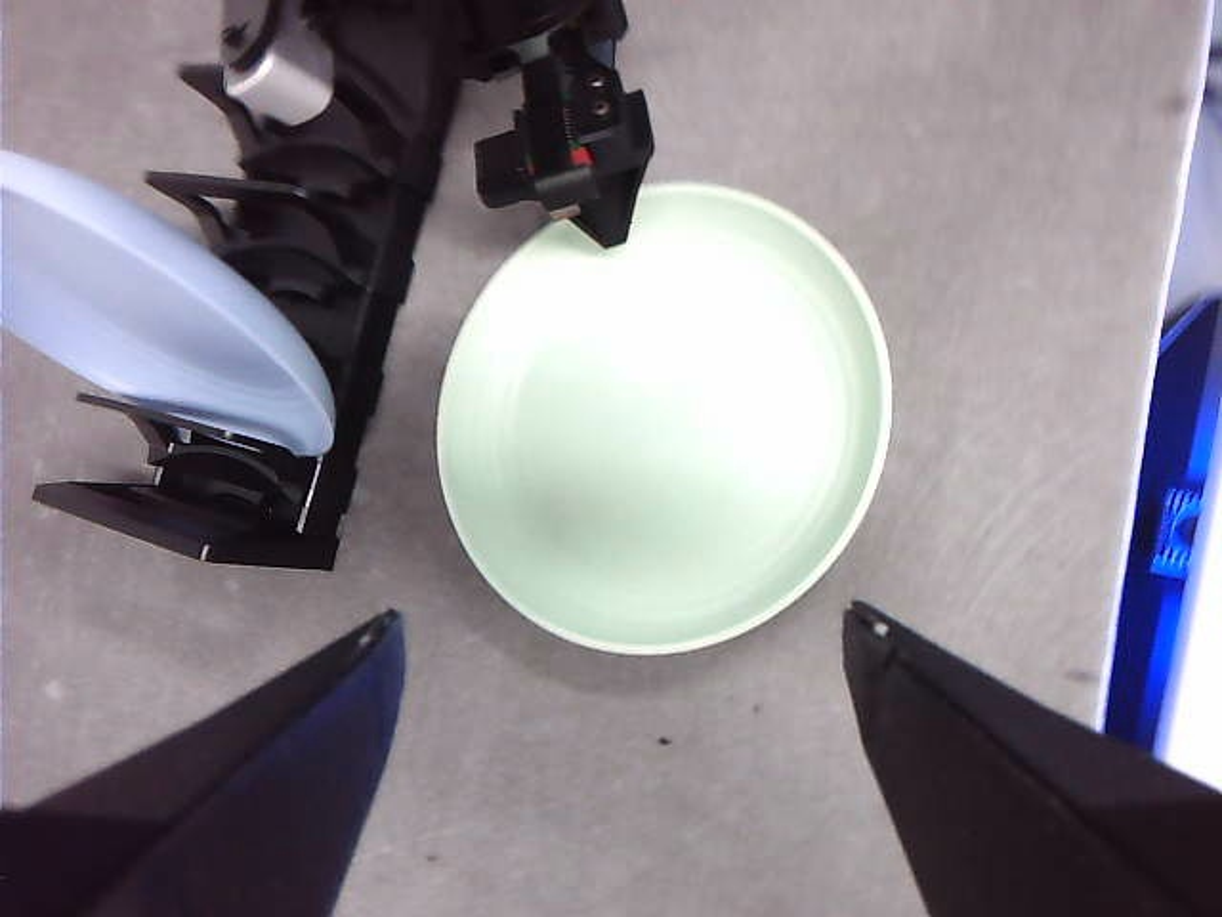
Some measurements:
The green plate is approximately 20.1cm in width.
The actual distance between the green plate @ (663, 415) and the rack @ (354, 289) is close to 17.5cm.
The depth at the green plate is 38.4cm.
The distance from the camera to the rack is 43.7cm.
